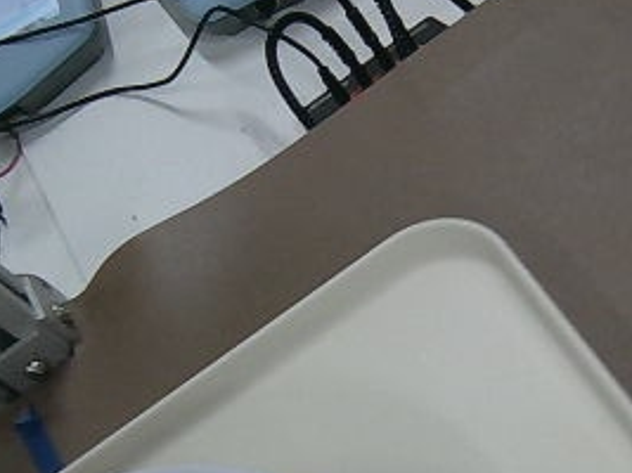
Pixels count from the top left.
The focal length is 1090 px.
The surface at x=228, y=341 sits 17.1 in from the camera.
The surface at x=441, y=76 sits 18.3 in from the camera.
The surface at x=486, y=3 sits 18.8 in from the camera.
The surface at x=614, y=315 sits 14.6 in from the camera.
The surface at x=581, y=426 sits 13.9 in from the camera.
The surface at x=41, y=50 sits 28.6 in from the camera.
